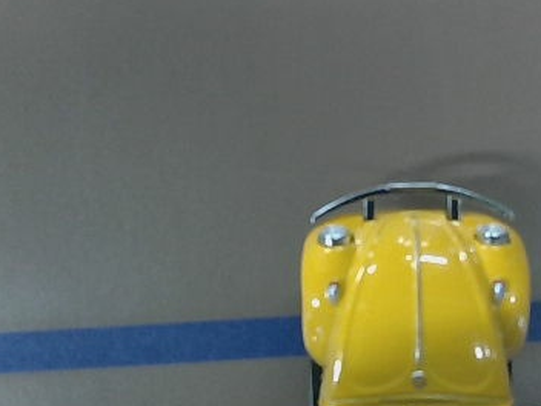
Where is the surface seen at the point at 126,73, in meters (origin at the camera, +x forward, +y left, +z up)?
(0.183, 0.035, 0.032)

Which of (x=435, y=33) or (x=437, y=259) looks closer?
(x=437, y=259)

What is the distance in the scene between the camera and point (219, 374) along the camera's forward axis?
0.591 feet

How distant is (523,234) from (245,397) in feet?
0.26

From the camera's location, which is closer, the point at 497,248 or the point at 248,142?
the point at 497,248

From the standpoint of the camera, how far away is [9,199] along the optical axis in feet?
0.61

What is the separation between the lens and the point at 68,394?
0.18 meters

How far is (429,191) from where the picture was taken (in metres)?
0.17

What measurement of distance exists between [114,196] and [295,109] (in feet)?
0.16

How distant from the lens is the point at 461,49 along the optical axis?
174mm

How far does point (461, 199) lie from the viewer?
0.17m

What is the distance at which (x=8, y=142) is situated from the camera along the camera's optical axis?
0.19 m

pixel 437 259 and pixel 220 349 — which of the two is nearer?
pixel 437 259

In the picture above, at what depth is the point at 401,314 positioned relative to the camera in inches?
5.66

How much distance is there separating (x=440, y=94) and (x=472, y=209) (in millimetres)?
30

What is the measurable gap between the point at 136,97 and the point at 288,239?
52mm

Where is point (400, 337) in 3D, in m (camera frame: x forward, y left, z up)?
(0.142, -0.026, -0.027)

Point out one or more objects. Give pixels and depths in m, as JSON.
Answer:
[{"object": "car", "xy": [415, 339], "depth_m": 0.142}]
